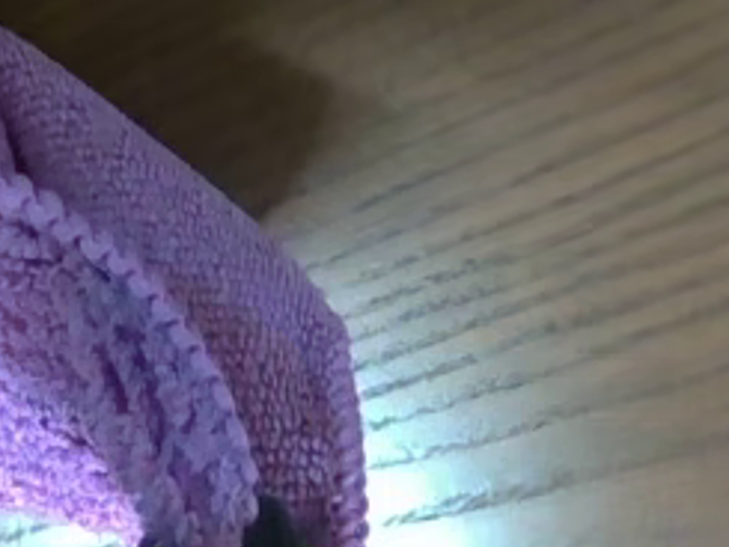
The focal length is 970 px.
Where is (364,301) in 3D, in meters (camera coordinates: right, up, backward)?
(-0.001, -0.004, -0.160)

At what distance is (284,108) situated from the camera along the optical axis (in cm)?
14.9

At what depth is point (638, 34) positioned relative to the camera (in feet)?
0.484

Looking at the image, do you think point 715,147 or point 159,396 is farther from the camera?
point 715,147

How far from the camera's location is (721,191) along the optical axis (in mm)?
156

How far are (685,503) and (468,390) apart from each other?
0.041m

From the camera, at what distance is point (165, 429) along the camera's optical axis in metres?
0.089

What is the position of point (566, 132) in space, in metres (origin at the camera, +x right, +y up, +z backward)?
(0.030, 0.022, -0.152)

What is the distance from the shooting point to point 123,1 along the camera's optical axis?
0.467ft

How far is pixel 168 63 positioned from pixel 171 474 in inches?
3.15

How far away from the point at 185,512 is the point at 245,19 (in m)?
0.086

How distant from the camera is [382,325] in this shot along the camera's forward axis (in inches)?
6.33

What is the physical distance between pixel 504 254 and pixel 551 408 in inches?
1.10

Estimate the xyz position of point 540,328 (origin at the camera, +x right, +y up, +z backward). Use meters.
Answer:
(0.027, -0.009, -0.162)

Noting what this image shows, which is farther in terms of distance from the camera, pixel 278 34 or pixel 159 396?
pixel 278 34

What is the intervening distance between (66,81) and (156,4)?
2.1 centimetres

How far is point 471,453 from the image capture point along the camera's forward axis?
169 millimetres

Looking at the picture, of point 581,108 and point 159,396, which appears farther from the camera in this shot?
point 581,108

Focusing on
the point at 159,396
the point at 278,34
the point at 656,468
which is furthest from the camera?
the point at 656,468

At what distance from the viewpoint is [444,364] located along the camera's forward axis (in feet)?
0.536

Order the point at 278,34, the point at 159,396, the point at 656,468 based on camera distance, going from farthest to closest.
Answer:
the point at 656,468 > the point at 278,34 > the point at 159,396

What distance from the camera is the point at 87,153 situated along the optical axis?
124mm
